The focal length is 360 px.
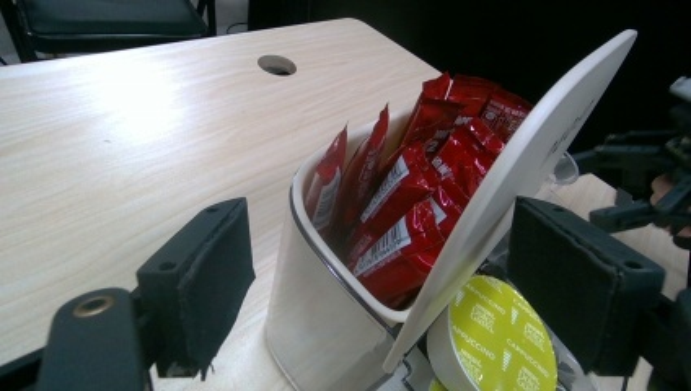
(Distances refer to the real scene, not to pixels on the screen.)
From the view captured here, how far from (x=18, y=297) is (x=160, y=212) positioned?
0.09m

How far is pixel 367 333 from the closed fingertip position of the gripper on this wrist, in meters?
0.04

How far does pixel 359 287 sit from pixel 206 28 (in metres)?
1.02

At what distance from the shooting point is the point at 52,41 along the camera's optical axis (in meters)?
0.78

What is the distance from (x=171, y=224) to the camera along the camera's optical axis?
0.867ft

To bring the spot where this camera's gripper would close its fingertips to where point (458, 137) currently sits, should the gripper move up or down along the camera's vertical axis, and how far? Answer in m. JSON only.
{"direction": "up", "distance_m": 0.037}

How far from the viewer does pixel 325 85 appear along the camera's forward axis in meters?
0.45

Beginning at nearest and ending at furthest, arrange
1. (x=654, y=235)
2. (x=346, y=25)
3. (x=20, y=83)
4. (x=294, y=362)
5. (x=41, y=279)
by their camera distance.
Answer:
(x=294, y=362) < (x=41, y=279) < (x=20, y=83) < (x=654, y=235) < (x=346, y=25)

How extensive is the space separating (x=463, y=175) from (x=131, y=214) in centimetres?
23.7

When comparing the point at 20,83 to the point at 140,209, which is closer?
the point at 140,209

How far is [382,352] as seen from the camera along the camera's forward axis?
0.12 metres

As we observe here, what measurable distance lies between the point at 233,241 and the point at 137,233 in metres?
0.20

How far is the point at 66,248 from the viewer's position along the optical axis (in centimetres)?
23.1

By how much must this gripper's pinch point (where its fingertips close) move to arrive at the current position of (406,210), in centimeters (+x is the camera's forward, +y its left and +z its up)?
(2.8, -1.5, 0.1)

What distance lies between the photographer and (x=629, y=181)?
0.33 m

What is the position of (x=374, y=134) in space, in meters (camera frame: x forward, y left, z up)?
(0.140, -0.011, 0.024)

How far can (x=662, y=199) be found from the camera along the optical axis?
10.96 inches

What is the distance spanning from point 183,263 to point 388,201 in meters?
0.09

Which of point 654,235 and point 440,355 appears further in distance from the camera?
point 654,235

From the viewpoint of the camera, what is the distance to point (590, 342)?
6.5 centimetres

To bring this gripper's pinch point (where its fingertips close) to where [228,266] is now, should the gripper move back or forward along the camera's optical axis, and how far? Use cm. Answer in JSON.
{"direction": "back", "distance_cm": 2.8}

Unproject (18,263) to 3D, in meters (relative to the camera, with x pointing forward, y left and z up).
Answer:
(0.218, 0.203, -0.042)

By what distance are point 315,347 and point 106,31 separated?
960mm

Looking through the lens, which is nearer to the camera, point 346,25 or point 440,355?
point 440,355

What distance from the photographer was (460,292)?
0.15 m

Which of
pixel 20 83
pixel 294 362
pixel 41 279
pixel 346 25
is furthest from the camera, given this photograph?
pixel 346 25

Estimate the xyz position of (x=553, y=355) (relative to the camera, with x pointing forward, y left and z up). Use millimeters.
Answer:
(147, -87, -67)
